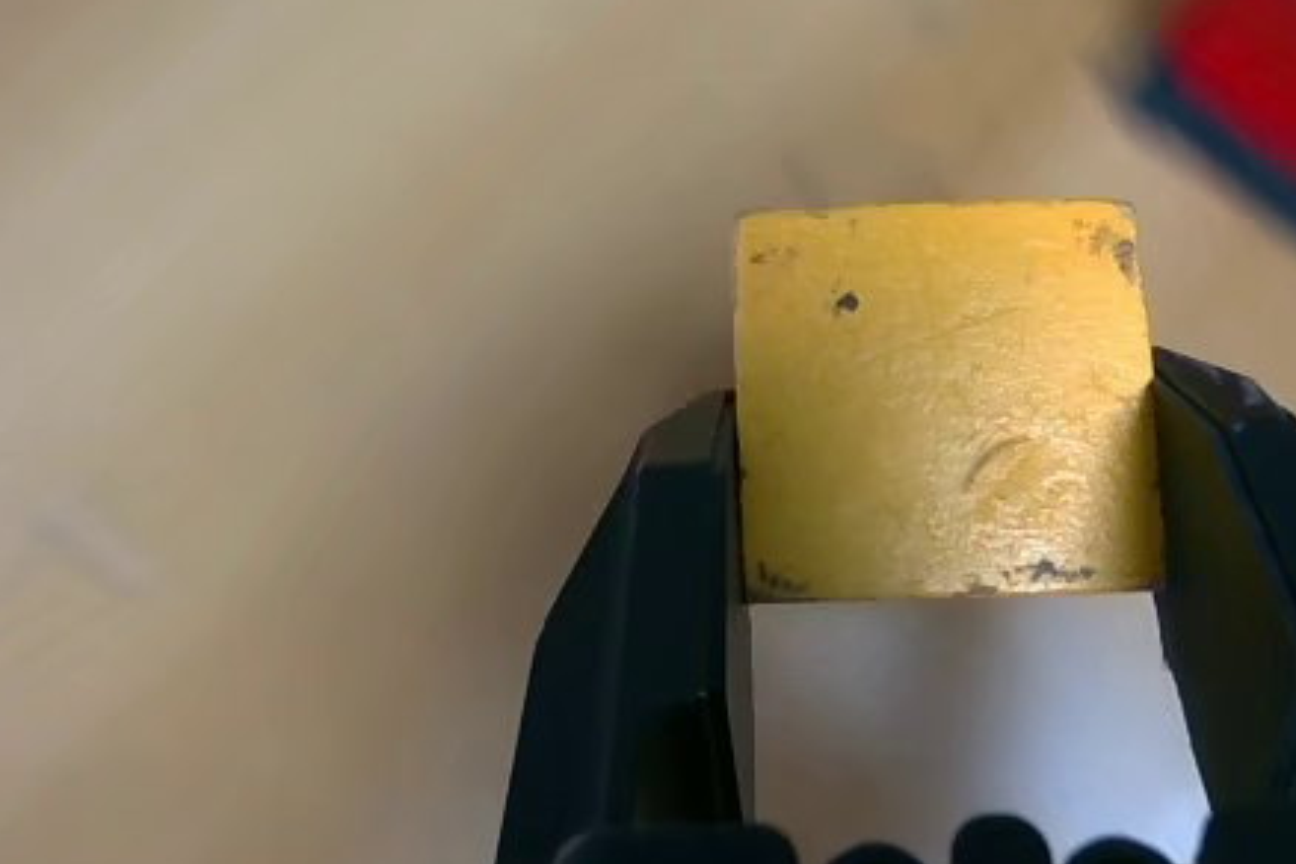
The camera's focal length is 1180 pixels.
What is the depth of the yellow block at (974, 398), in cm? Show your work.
True size: about 4.0 cm
Edge pixels: (737, 407), (1145, 392)
Size in the image = sqrt((1145 - 737)^2 + (407 - 392)^2) = 408 px
Distance from the camera = focal length * true size / size in the image = 1180 * 4.0 / 408 = 11.6 cm
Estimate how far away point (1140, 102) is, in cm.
20.8
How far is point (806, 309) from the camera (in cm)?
11.8
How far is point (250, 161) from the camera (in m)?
0.200
